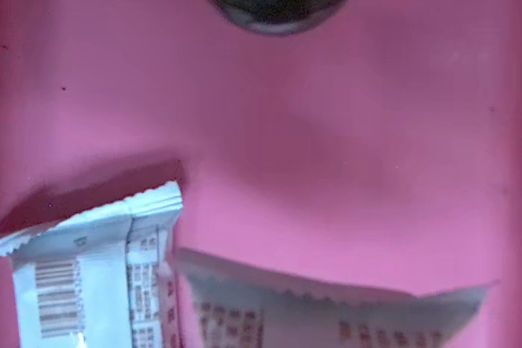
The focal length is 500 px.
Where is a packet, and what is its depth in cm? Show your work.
Position in the image: (95, 297)
Opposite edges: (20, 344), (177, 330)
Span in pixels = sqrt((177 - 20)^2 + (344 - 330)^2) = 158 px
Actual span ≈ 4.4 cm
Distance from the camera = focal length * actual span / span in pixels = 500 * 4.4 / 158 = 13.9 cm
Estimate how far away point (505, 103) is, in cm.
17.2
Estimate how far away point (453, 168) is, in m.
0.174
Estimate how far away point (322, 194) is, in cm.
17.2
